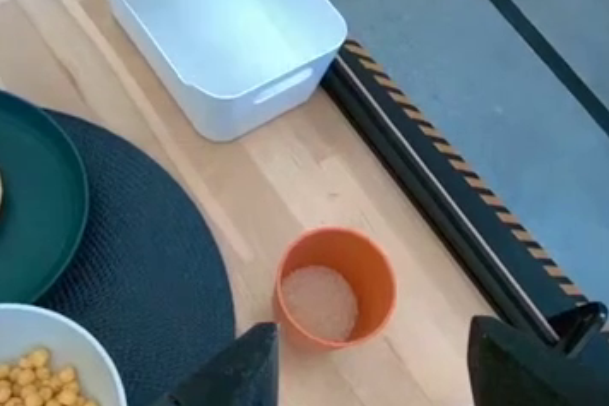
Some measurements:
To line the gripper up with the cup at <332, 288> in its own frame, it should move 0.2 in right and 5.0 in down.
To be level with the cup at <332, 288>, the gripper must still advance 12.6 in.
